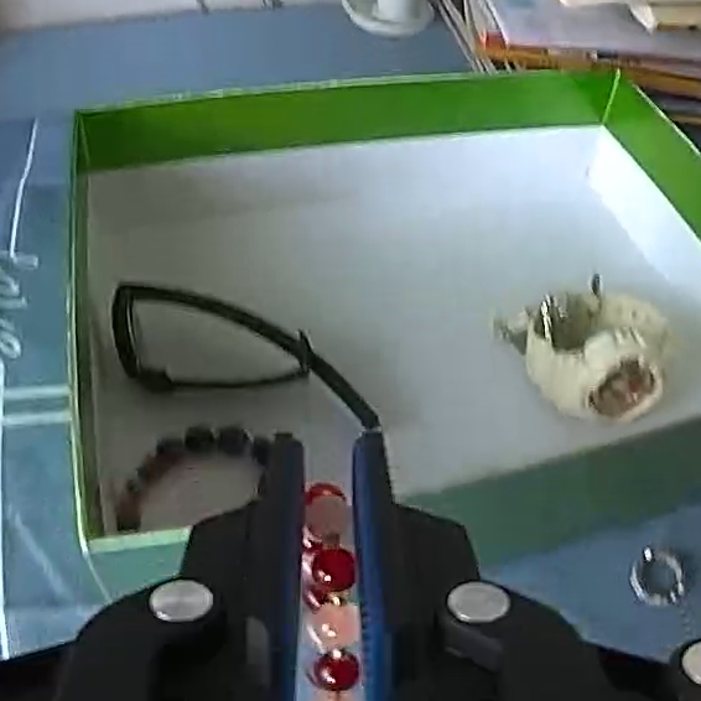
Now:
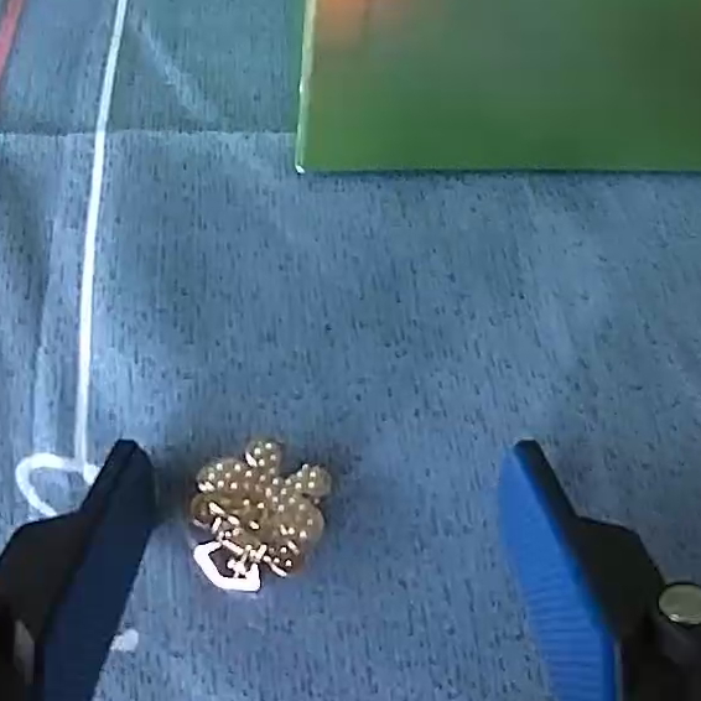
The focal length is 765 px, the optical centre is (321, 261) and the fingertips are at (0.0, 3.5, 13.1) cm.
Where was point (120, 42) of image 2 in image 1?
[2, 531]
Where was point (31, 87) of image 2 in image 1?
out of view
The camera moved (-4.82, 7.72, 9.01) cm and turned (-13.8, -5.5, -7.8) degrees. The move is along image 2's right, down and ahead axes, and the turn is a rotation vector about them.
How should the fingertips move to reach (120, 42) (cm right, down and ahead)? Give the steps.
In image 1: (2, 531)
Lens distortion: too large to triangulate
Estimated depth ≈ 18.5 cm
Right of the camera ≈ -5.1 cm
Down from the camera ≈ -5.6 cm
From the fingertips = (right, down, depth) − fingertips = (-5.1, -5.6, 18.5) − (0.0, 3.5, 13.1) = (-5.1, -9.1, 5.4) cm
Would the fingertips close on that exact spot? no
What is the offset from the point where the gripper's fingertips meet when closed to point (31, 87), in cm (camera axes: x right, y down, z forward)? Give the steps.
In image 1: out of view, so can't triangulate
Estimated depth ≈ 17.5 cm
Right of the camera ≈ -7.1 cm
Down from the camera ≈ -4.3 cm
From the fingertips = (right, down, depth) − fingertips = (-7.1, -4.3, 17.5) − (0.0, 3.5, 13.1) = (-7.1, -7.8, 4.4) cm
Would the fingertips close on that exact spot? no
